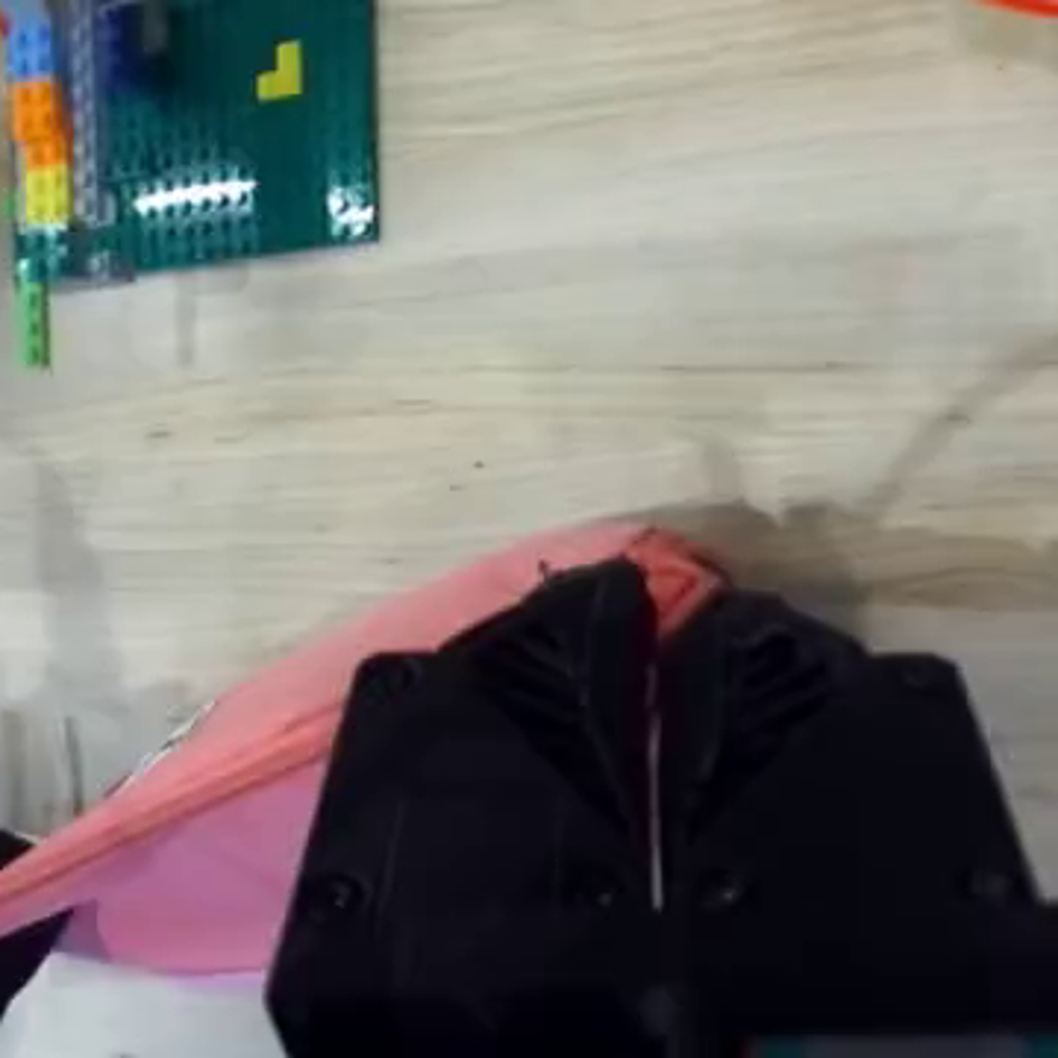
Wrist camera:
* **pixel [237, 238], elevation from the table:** 0 millimetres
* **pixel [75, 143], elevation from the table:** 58 millimetres
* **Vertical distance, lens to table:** 278 millimetres
